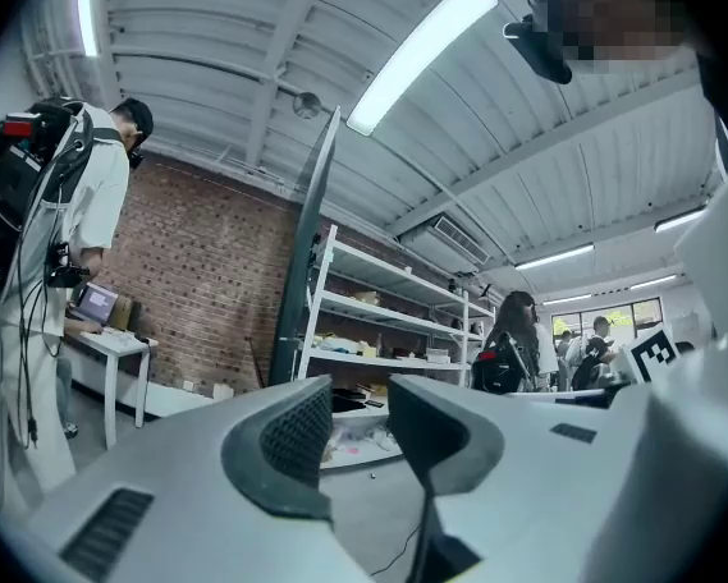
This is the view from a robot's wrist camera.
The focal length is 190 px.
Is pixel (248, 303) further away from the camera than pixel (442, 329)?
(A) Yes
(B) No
(B)

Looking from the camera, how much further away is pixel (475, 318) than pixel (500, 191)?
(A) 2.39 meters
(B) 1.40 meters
(B)

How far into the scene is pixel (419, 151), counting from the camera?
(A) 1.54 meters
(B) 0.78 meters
(A)

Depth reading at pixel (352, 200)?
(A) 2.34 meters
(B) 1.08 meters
(A)

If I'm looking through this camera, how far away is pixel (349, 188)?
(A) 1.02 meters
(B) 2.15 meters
(B)

